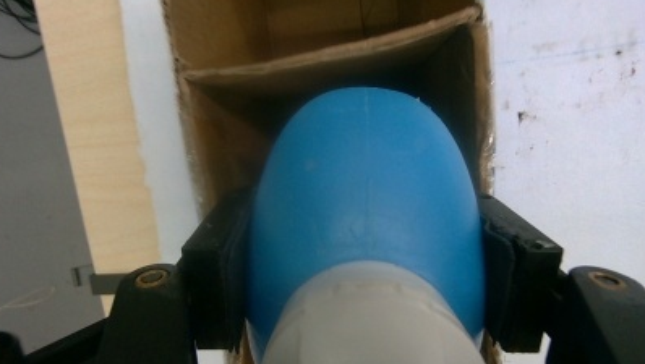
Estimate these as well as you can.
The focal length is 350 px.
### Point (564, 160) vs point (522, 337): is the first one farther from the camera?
Yes

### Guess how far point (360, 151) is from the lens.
8.1 cm

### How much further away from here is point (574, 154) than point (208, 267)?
18.8 cm

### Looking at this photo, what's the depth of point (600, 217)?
26.4 cm

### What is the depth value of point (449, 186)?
8.2 cm

